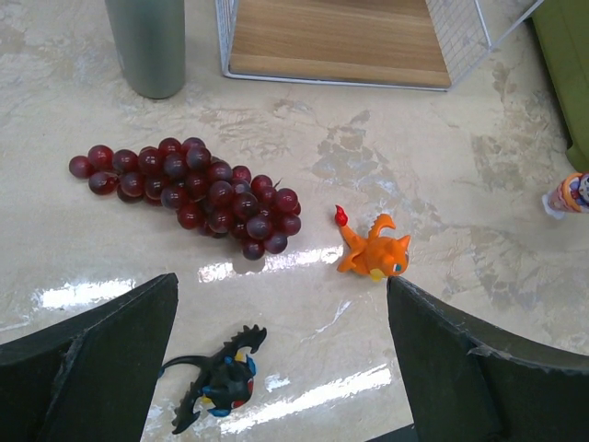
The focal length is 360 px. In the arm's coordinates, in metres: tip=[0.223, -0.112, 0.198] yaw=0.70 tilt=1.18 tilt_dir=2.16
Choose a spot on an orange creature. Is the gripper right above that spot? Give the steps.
Orange creature: at (379, 257)
Where the gripper would land: (232, 317)
Offset right in the image ≈ 0.122 m
Offset up in the image ≈ 0.052 m
Image right, in the arm's axes = (cos(yaw), sin(yaw)) = (cos(0.70), sin(0.70)) = (0.765, 0.644)
Image up, in the arm's axes = (-sin(yaw), cos(yaw)) = (-0.644, 0.765)
Move = offset right × image right + offset up × image up = 0.122 × (0.765, 0.644) + 0.052 × (-0.644, 0.765) = (0.060, 0.118) m
New position = tip + move = (0.223, -0.112) + (0.060, 0.118) = (0.283, 0.006) m
Distance to move = √(0.060² + 0.118²) = 0.132 m
Lined up (within 0.02 m)? 0.132 ≥ 0.02, so no
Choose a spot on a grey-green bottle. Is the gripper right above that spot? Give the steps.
Grey-green bottle: at (148, 27)
Where the gripper would land: (232, 317)
Offset right in the image ≈ -0.088 m
Offset up in the image ≈ 0.209 m
Image right, in the arm's axes = (cos(yaw), sin(yaw)) = (cos(0.70), sin(0.70)) = (0.765, 0.644)
Image up, in the arm's axes = (-sin(yaw), cos(yaw)) = (-0.644, 0.765)
Move = offset right × image right + offset up × image up = -0.088 × (0.765, 0.644) + 0.209 × (-0.644, 0.765) = (-0.202, 0.103) m
New position = tip + move = (0.223, -0.112) + (-0.202, 0.103) = (0.021, -0.009) m
Distance to move = √((-0.202)² + 0.103²) = 0.227 m
Lined up (within 0.02 m)? 0.227 ≥ 0.02, so no
